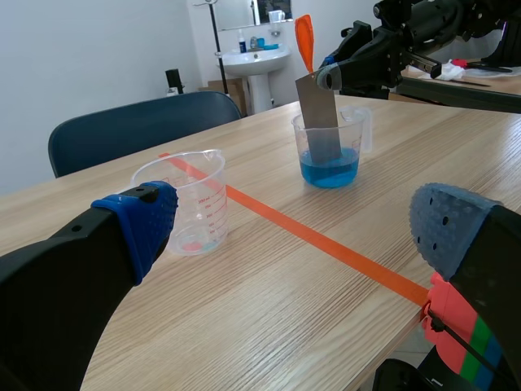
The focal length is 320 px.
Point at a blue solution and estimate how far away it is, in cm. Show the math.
Position in the image: (337, 173)
Edge pixels: (301, 170), (357, 166)
Apparent span = sqrt((357 - 301)**2 + (170 - 166)**2) = 56 px
Real span ~ 7.3 cm
Depth = focal length * real span / apparent span = 320 * 7.3 / 56 = 41.7 cm
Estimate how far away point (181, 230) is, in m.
0.31
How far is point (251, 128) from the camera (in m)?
0.71
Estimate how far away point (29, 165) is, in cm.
186.1
